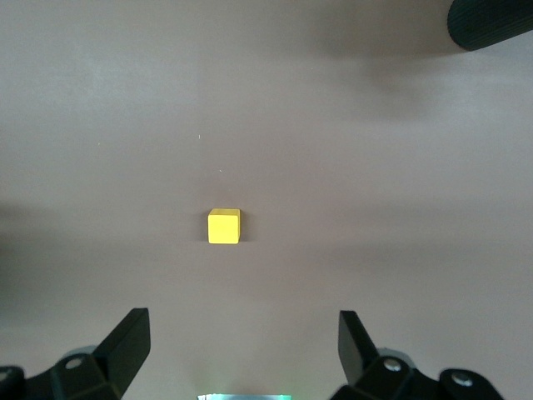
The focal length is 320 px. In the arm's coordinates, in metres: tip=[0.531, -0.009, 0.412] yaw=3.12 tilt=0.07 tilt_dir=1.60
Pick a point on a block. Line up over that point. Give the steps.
Block: at (224, 226)
Spot straight below the gripper: (259, 190)
Gap right in the picture ≈ -0.058 m
Gap up in the picture ≈ -0.051 m
Picture right, in the arm's axes = (cos(yaw), sin(yaw)) = (cos(3.12), sin(3.12)) = (-1.000, 0.022)
Picture up, in the arm's axes = (-sin(yaw), cos(yaw)) = (-0.022, -1.000)
Move = gap right × picture right + gap up × picture up = -0.058 × (-1.000, 0.022) + (-0.051) × (-0.022, -1.000) = (0.059, 0.050) m
New position = tip + move = (0.531, -0.009) + (0.059, 0.050) = (0.590, 0.041) m
Length of the move = √(0.059² + 0.050²) = 0.077 m
Lined up before the move (within 0.02 m)? 0.077 ≥ 0.02, so no
